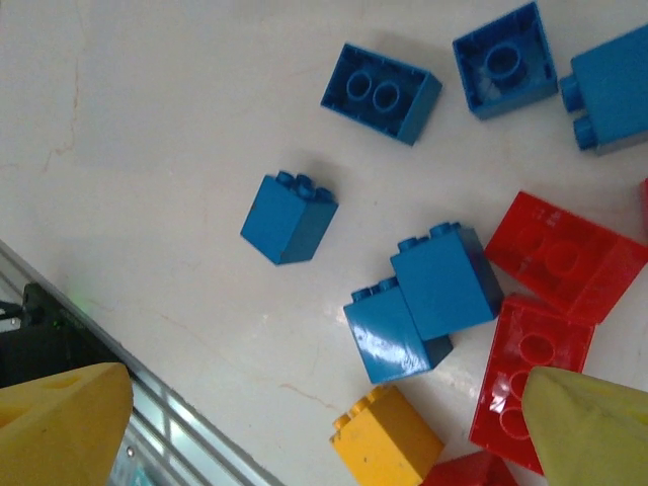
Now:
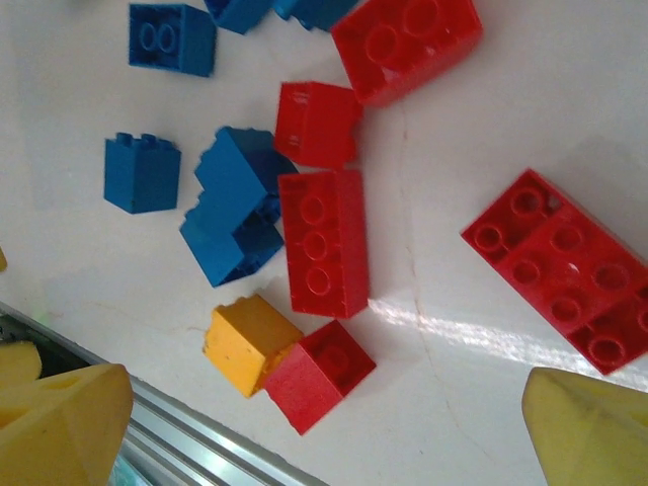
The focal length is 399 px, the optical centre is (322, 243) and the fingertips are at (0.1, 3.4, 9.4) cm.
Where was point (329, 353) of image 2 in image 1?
out of view
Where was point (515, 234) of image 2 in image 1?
out of view
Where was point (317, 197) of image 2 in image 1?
[549, 340]
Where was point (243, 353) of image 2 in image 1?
[392, 466]
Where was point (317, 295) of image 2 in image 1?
[510, 436]
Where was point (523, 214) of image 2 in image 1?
out of view
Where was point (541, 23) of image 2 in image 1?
out of view
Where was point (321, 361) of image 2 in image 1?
out of view
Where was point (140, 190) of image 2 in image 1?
[293, 242]
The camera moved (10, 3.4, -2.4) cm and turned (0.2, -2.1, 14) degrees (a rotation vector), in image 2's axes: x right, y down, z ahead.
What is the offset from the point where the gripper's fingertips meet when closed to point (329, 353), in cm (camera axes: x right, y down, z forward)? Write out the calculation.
Same point in image 1: out of view, so can't triangulate
Estimated depth ≈ 18.4 cm
Right of the camera = (x − centre x) × depth ÷ focal length = (329 − 322) × 18.4 ÷ 399 = 0.3 cm
Down from the camera = (y − centre y) × depth ÷ focal length = (353 − 243) × 18.4 ÷ 399 = 5.1 cm
From the fingertips = (right, down, depth) − fingertips = (0.3, 5.1, 18.4) − (0.1, 3.4, 9.4) = (0.2, 1.7, 9.0) cm
Between the fingers? no
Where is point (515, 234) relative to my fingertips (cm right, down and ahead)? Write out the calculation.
Same point in image 1: out of view, so can't triangulate
Estimated depth ≈ 13.3 cm
Right of the camera = (x − centre x) × depth ÷ focal length = (515 − 322) × 13.3 ÷ 399 = 6.4 cm
Down from the camera = (y − centre y) × depth ÷ focal length = (234 − 243) × 13.3 ÷ 399 = -0.3 cm
From the fingertips = (right, down, depth) − fingertips = (6.4, -0.3, 13.3) − (0.1, 3.4, 9.4) = (6.3, -3.7, 3.9) cm
Between the fingers? no
